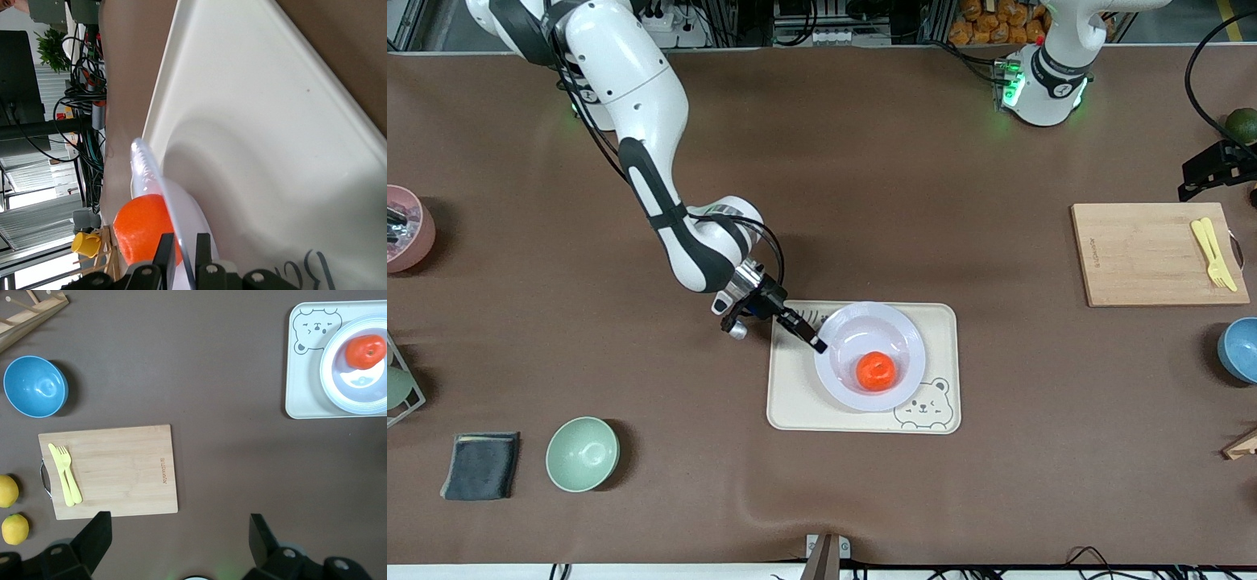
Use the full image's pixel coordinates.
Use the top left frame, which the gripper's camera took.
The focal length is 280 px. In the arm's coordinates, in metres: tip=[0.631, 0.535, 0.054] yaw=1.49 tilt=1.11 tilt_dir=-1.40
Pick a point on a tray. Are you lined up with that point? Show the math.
Tray: pixel (273, 154)
Spot straight below the gripper: (247, 225)
Error right in the picture ≈ 0.017 m
Error up in the picture ≈ 0.057 m
Picture right, in the arm's axes = (cos(yaw), sin(yaw)) = (cos(1.49), sin(1.49)) = (0.081, 0.997)
Picture up, in the arm's axes = (-sin(yaw), cos(yaw)) = (-0.997, 0.081)
Move = error right · picture right + error up · picture up = 0.017 · (0.081, 0.997) + 0.057 · (-0.997, 0.081) = (-0.055, 0.022) m
Goal = tip + move = (0.631, 0.535) + (-0.055, 0.022) = (0.576, 0.557) m
Length of the move = √((-0.055)² + 0.022²) = 0.059 m
Lined up (within 0.02 m)? 0.059 ≥ 0.02, so no
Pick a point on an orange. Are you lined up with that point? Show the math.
Orange: pixel (143, 227)
Spot straight below the gripper: (247, 225)
Error right in the picture ≈ -0.068 m
Error up in the picture ≈ -0.026 m
Picture right, in the arm's axes = (cos(yaw), sin(yaw)) = (cos(1.49), sin(1.49)) = (0.081, 0.997)
Picture up, in the arm's axes = (-sin(yaw), cos(yaw)) = (-0.997, 0.081)
Move = error right · picture right + error up · picture up = -0.068 · (0.081, 0.997) + (-0.026) · (-0.997, 0.081) = (0.020, -0.070) m
Goal = tip + move = (0.631, 0.535) + (0.020, -0.070) = (0.651, 0.465) m
Length of the move = √(0.020² + (-0.070)²) = 0.073 m
Lined up (within 0.02 m)? 0.073 ≥ 0.02, so no
